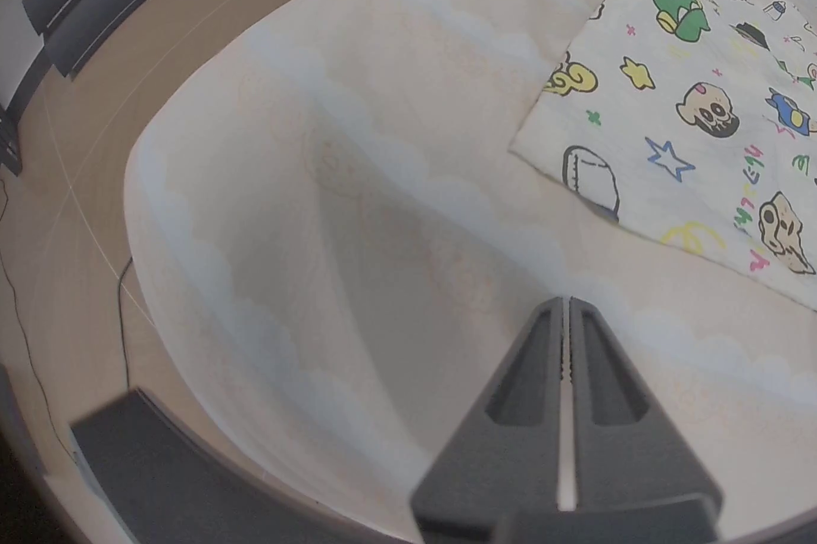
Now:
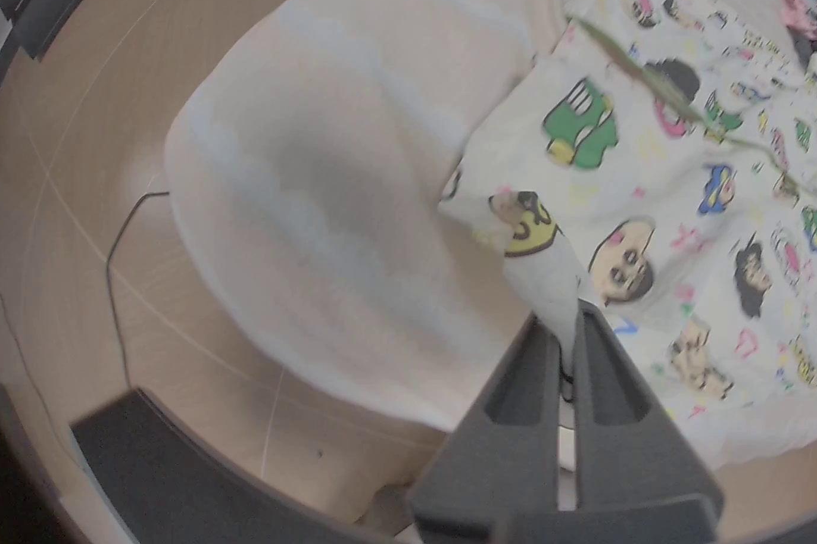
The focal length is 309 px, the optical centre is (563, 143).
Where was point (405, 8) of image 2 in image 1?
[379, 25]
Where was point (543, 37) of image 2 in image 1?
[552, 55]
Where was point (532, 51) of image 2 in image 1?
[535, 72]
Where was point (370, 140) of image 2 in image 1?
[306, 188]
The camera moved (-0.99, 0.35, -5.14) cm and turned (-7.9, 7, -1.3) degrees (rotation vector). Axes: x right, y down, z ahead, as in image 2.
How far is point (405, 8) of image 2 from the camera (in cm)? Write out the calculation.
Same point in image 1: (379, 25)
Lens distortion: too large to triangulate
Estimated depth ~ 16.3 cm
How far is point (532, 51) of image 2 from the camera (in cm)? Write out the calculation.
Same point in image 1: (535, 72)
Lens distortion: small
Corrected for the turn = (535, 72) rotated by (7.9, -7, 1.3) degrees = (496, 22)
Disparity in x = 496 - 532 = -36 px
Pixels from centre = 496 - 563 = -67 px
Depth = (focal length * move right - pixels from centre * move ahead) / disparity = (309 * (-0.99) - (-67) * (-5.14)) / (-36) = (-305.91 - 344.38) / (-36) = -650.29 / (-36) = 18.1 cm
